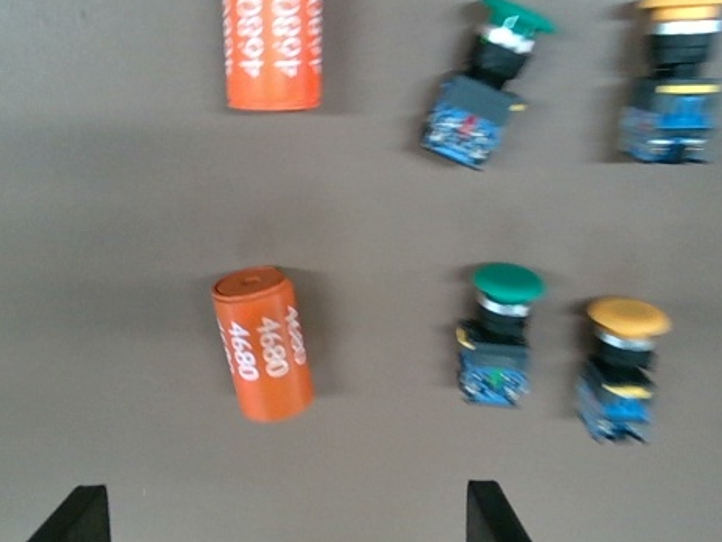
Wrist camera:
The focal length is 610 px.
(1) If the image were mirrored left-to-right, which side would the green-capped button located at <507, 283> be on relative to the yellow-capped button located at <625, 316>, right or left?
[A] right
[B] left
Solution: A
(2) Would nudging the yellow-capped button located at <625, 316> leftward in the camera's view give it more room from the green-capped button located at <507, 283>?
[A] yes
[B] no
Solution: B
